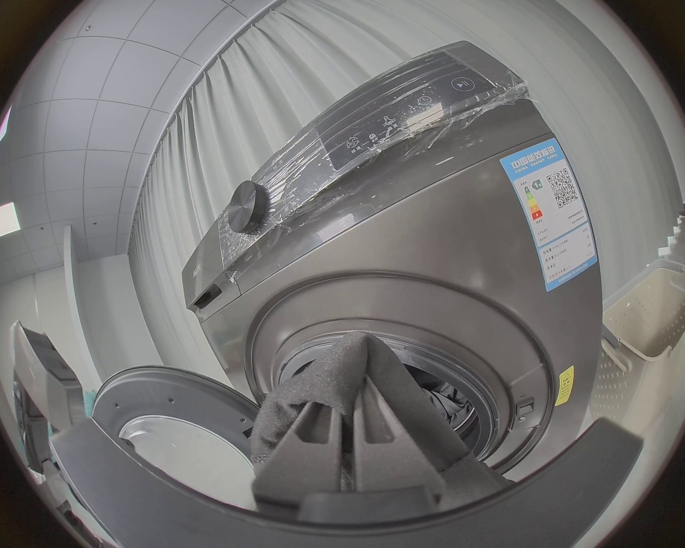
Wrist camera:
Between the surface at (x=194, y=365) and the surface at (x=311, y=150), which is at greater depth? The surface at (x=194, y=365)
The surface at (x=469, y=230) and the surface at (x=374, y=317): which of them is farther from the lens? The surface at (x=374, y=317)
How far does the camera sit from the surface at (x=349, y=174)? 14.0 centimeters
Please tell me the depth of the surface at (x=258, y=137) as seen from the camera. 79.3 centimeters
camera to the surface at (x=451, y=123) distance pls 10.2 centimeters
